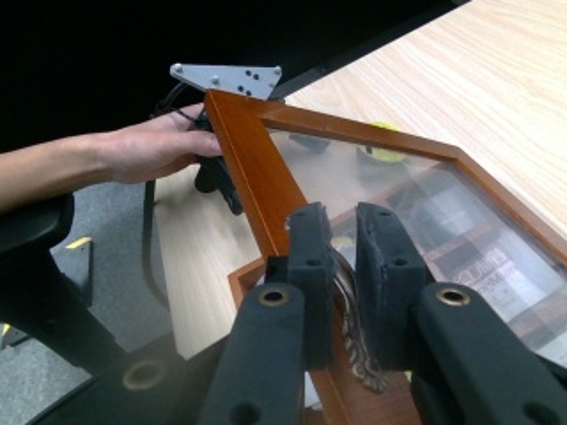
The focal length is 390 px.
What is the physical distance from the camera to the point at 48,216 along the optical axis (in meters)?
0.383

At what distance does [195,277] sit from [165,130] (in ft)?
0.465

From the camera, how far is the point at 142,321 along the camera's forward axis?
1320 mm

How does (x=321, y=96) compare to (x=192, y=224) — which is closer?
(x=192, y=224)

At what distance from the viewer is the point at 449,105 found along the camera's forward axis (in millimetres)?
397

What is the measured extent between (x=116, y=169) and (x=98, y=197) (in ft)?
5.443

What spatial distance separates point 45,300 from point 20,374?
3.967ft

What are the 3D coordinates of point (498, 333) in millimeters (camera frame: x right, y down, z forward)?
(36, 20, 62)

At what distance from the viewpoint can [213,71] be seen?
0.322m

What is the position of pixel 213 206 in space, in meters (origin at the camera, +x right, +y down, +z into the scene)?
(-0.077, -0.007, 0.432)

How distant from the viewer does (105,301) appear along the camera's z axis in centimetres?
143.8

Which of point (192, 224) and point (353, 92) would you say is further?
point (353, 92)

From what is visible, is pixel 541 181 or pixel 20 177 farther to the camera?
pixel 20 177

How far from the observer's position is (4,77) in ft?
2.507

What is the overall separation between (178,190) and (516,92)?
0.387m

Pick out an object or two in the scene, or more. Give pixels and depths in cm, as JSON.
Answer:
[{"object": "ornate metal latch", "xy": [358, 346], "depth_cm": 9.7}]

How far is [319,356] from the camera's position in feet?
0.277

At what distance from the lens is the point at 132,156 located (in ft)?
1.170
